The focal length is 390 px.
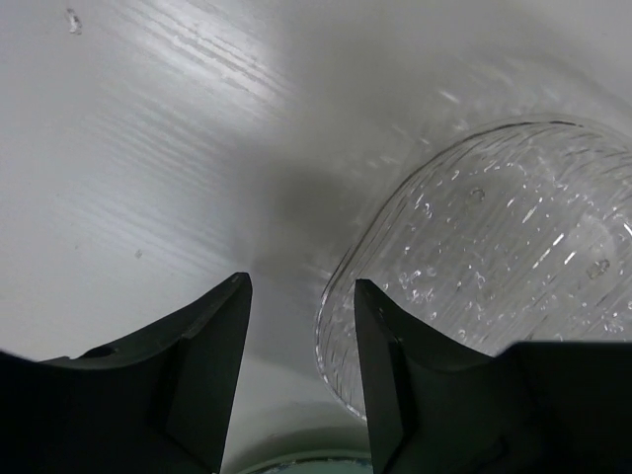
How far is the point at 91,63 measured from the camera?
0.415 ft

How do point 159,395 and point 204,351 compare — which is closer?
point 159,395

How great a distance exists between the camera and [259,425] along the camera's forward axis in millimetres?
194

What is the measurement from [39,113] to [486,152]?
0.518 feet

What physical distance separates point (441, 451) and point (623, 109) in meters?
0.142

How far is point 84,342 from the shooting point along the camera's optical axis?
0.172 m

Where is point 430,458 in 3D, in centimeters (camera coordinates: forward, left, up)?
(6.1, -1.8, -3.5)

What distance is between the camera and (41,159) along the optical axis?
0.139 m

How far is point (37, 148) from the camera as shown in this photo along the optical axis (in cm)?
13.7

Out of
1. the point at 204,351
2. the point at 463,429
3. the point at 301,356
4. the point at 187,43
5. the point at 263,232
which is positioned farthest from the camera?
the point at 301,356

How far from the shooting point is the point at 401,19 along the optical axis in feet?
0.403

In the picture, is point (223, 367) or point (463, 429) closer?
point (463, 429)

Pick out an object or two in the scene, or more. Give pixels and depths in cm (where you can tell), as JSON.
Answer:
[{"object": "clear glass squarish plate", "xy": [494, 257]}, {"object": "white desk", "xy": [148, 148], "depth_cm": 13.8}]

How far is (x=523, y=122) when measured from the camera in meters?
0.136

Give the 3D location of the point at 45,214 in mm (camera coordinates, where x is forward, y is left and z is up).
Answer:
(148, 104, 10)

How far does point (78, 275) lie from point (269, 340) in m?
0.084

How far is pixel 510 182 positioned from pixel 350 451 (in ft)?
0.505

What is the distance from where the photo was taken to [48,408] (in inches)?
1.74
